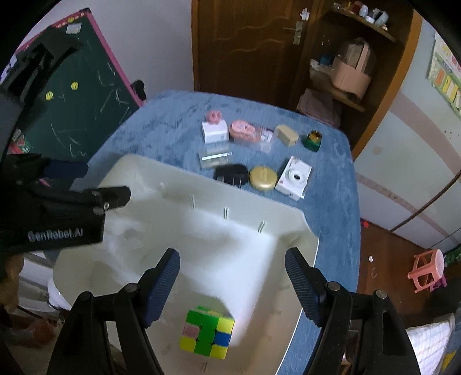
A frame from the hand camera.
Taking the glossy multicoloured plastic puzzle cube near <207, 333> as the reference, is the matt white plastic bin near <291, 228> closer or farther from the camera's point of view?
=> farther
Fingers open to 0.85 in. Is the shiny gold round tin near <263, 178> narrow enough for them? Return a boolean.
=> false
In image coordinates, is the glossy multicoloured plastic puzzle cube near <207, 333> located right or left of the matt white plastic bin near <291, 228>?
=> left
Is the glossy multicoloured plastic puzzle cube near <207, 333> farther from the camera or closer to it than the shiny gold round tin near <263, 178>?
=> closer
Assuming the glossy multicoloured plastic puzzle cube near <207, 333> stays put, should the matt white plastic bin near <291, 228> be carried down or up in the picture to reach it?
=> down
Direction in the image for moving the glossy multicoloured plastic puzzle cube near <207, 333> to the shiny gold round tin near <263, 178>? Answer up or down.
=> up
